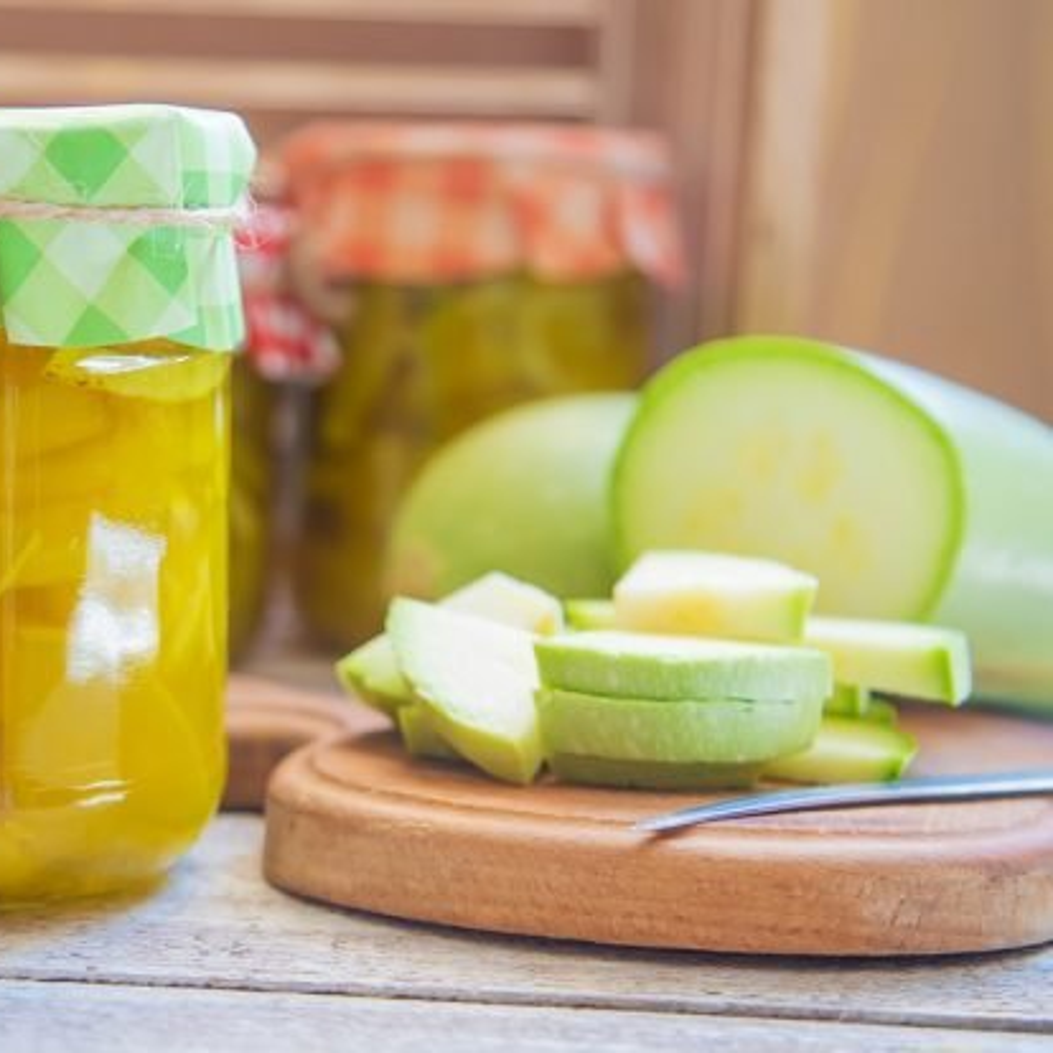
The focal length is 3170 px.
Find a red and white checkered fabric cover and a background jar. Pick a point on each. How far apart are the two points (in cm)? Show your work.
Red and white checkered fabric cover: at (481, 199), depth: about 76.3 cm
Background jar: at (454, 311), depth: about 76.8 cm
Gap across the image: about 2.7 cm
Depth gap = 76.8 - 76.3 = 0.5 cm
Total distance = sqrt(gap across the image^2 + depth gap^2) = sqrt(2.7^2 + 0.5^2) = 2.7 cm
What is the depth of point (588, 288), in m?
0.773
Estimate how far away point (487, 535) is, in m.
0.705
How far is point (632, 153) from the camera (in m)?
0.773
